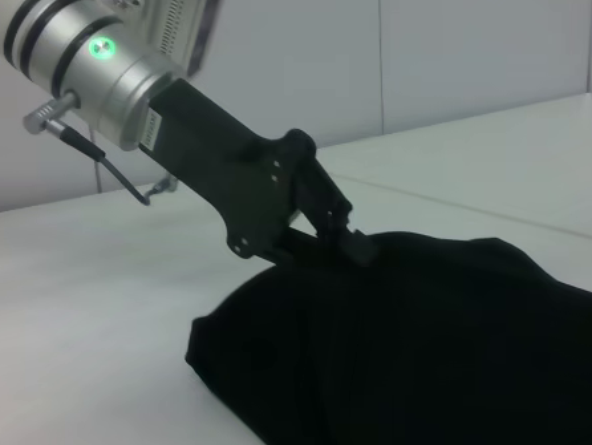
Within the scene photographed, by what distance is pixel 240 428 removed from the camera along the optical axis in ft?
1.196

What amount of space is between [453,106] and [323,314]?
0.715 m

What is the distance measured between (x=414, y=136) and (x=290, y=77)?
0.186 meters

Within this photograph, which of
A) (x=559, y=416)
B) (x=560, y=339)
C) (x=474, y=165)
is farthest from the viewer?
(x=474, y=165)

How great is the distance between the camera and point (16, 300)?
54.3 centimetres

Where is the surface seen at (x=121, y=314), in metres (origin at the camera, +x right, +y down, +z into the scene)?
(-0.109, 0.057, 0.507)

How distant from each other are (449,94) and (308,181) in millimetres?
713

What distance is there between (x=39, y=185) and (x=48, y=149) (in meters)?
0.037

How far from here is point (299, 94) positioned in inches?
37.76

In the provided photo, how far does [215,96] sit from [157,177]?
11.3 cm

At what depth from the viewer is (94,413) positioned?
38.6cm

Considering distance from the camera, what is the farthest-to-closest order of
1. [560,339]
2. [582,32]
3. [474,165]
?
[582,32] → [474,165] → [560,339]

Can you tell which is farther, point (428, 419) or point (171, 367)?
point (171, 367)

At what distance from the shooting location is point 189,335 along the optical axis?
0.468 m

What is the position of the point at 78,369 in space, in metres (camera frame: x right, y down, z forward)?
(-0.116, 0.079, 0.434)

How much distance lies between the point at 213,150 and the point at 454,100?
28.56 inches

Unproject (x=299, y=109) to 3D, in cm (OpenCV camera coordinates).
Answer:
(0.4, -13.6, 96.4)

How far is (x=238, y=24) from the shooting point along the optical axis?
89.2cm

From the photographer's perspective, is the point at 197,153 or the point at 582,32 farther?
the point at 582,32

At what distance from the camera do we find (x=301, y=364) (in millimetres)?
408

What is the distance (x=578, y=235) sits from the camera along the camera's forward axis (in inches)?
23.45

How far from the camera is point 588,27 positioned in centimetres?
119.2

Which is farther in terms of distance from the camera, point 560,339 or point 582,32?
point 582,32
